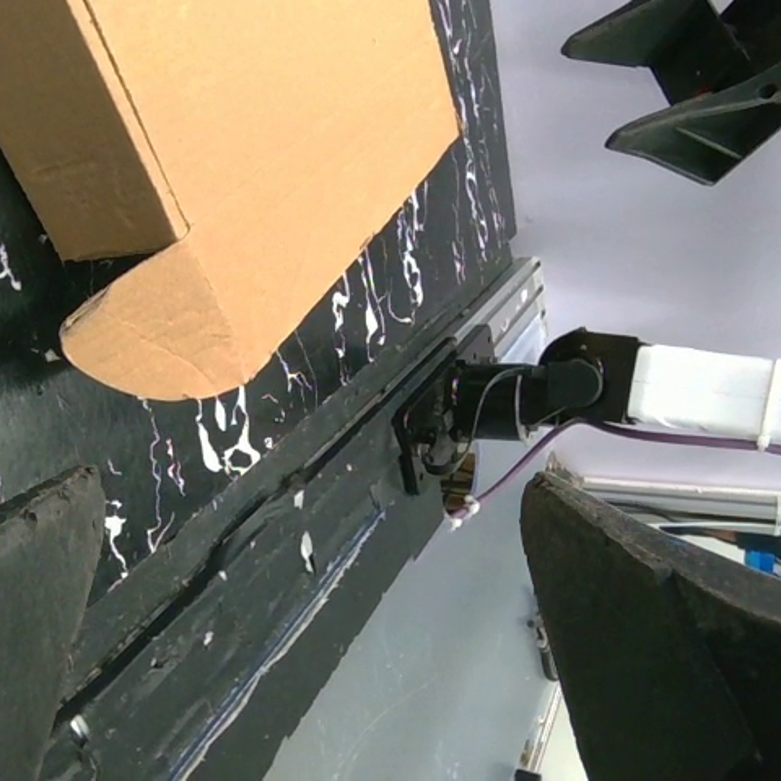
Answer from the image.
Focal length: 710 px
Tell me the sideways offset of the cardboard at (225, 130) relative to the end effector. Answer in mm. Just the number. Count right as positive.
-31
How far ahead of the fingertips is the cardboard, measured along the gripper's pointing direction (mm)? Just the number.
147
